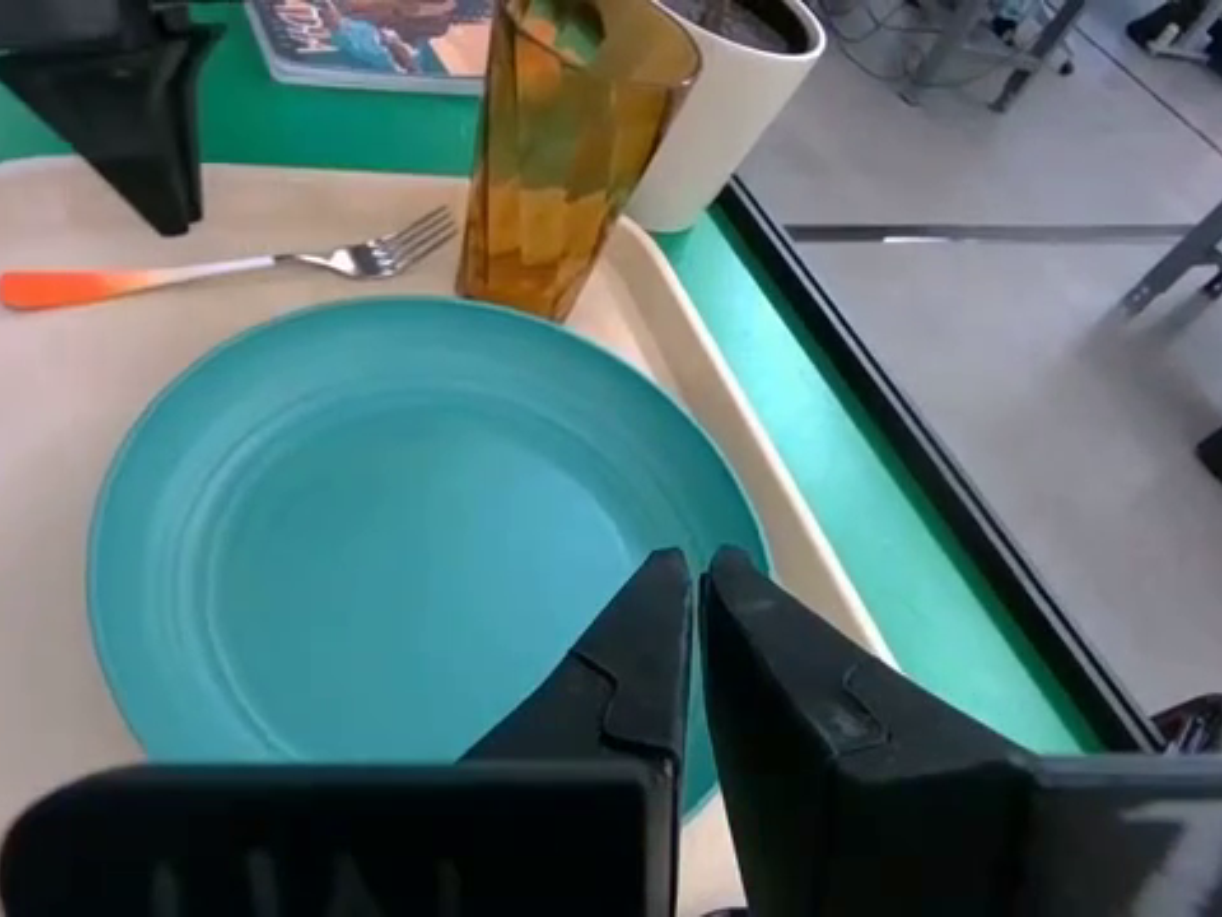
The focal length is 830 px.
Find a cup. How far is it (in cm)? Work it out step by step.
Location: (581, 113)
Opposite edges: (479, 143), (645, 166)
Apparent span = sqrt((645 - 479)^2 + (166 - 143)^2) = 168 px
True span ≈ 7.2 cm
Distance from the camera = focal length * true span / apparent span = 830 * 7.2 / 168 = 35.6 cm
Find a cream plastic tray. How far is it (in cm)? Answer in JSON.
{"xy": [16, 390], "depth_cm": 31.7}
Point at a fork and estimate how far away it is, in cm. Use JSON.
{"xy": [385, 255], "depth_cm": 43.0}
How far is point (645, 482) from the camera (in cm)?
37.5
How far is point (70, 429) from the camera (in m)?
0.315
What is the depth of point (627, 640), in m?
0.077
